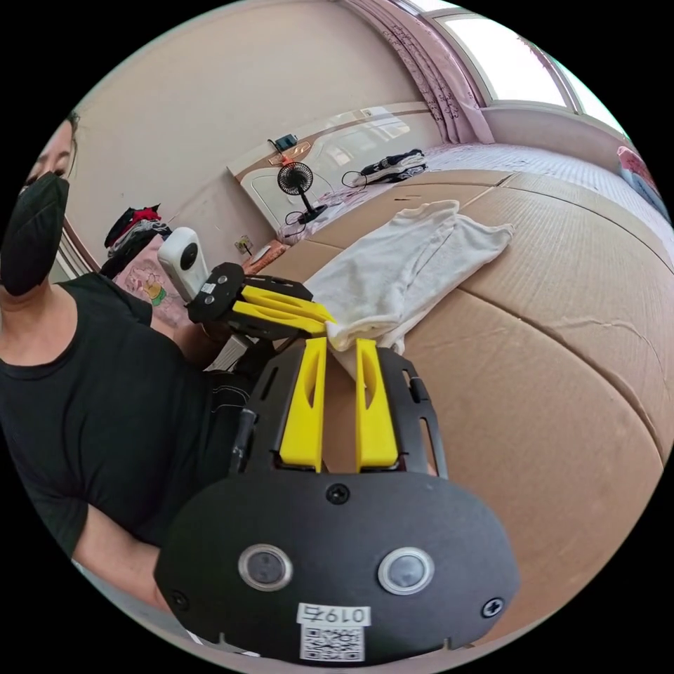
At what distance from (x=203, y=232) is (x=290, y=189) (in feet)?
3.950

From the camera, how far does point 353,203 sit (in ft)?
4.107

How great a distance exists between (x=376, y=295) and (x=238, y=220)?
2.258m

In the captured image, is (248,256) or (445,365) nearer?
(445,365)

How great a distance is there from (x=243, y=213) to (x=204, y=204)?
19.00 inches

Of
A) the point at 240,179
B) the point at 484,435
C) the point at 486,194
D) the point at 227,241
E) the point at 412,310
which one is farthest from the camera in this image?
the point at 227,241

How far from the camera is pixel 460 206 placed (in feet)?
1.772

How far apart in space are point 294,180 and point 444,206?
1445 mm

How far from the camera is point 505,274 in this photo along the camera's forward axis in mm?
297

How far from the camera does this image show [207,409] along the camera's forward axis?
40.6cm

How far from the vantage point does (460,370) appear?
0.256m

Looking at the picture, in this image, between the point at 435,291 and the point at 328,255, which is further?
the point at 328,255

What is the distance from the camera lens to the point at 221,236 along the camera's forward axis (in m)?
1.828

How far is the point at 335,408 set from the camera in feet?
1.081

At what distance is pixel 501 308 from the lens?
0.268m

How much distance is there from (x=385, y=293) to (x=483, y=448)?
329 millimetres

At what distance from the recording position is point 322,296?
51.0 cm

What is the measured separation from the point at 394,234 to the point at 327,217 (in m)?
0.926

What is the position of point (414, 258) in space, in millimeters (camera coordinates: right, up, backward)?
(179, 199, -411)

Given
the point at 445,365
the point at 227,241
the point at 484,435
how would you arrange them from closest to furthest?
the point at 484,435 → the point at 445,365 → the point at 227,241

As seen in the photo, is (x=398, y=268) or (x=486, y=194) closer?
(x=398, y=268)

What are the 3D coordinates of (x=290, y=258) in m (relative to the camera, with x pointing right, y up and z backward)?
(-0.255, 0.463, -0.976)

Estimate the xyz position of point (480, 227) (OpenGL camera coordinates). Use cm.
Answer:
(35.2, 28.6, -35.5)
